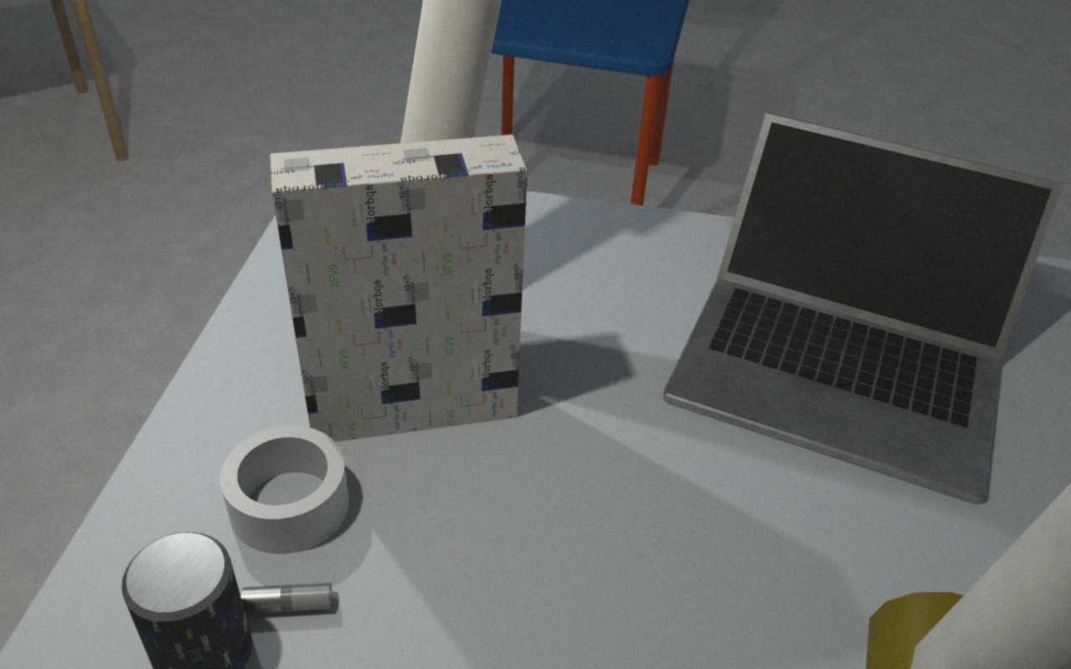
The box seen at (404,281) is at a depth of 82.5 cm.
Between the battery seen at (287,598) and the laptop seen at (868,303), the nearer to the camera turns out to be the battery.
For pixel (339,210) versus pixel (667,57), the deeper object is pixel (667,57).
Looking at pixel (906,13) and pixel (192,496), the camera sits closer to pixel (192,496).
